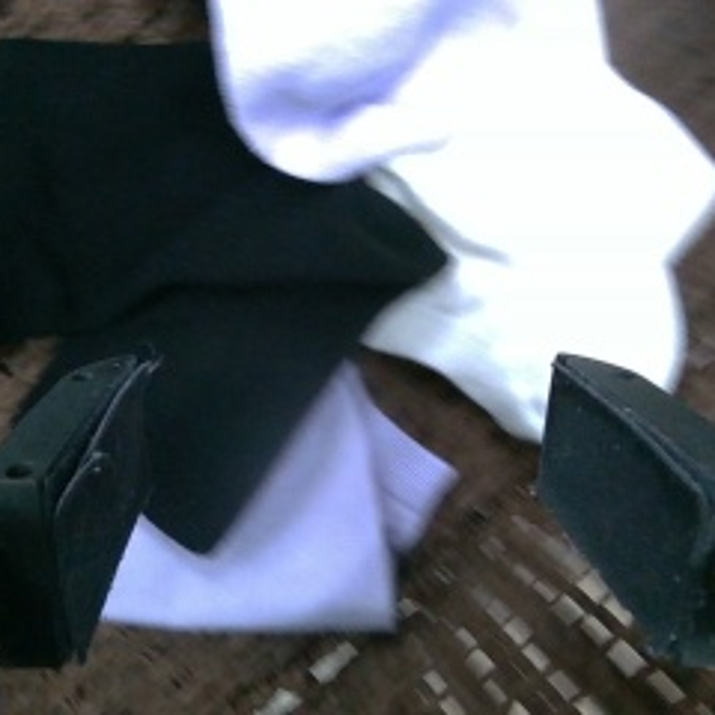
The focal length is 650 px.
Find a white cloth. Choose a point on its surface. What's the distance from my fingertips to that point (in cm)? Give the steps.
Where the fingertips would meet: pixel (338, 400), depth ≈ 11.4 cm
White cloth: pixel (293, 573), depth ≈ 17.7 cm
Ahead = object depth - fingertip depth = 17.7 - 11.4 = 6.3 cm
Right of the fingertips ≈ -0.7 cm
Down from the fingertips ≈ 5.1 cm
Total distance = sqrt(ahead^2 + right^2 + down^2) = sqrt(6.3^2 + (-0.7)^2 + 5.1^2) = 8.1 cm
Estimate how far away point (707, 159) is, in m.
0.19
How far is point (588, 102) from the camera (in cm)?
19.0
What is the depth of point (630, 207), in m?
0.19
